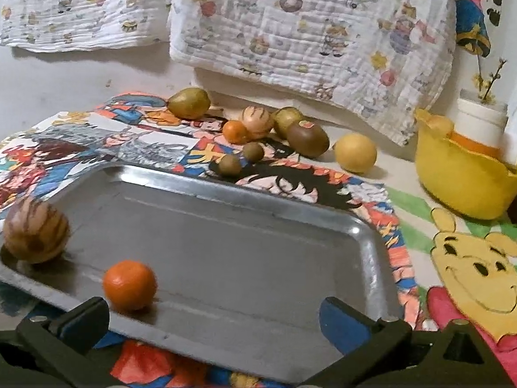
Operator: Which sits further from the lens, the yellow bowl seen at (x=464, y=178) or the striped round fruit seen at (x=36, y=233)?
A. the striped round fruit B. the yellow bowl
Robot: B.
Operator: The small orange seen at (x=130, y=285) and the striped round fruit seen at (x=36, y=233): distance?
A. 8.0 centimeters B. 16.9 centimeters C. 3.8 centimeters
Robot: A.
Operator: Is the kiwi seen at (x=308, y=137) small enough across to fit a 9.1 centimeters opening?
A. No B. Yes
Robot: B.
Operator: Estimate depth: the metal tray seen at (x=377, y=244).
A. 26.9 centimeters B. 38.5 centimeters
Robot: A.
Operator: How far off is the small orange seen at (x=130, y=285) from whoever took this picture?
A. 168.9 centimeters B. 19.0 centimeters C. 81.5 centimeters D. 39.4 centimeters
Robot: B.
